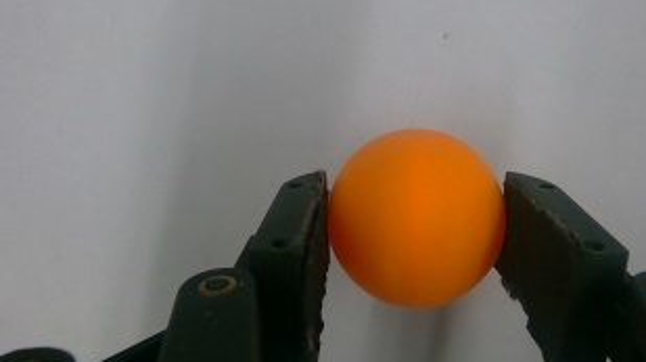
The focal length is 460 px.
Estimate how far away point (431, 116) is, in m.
0.150
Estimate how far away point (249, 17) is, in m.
0.161
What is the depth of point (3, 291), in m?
0.176
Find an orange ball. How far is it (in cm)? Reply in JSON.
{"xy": [417, 208], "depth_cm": 8.4}
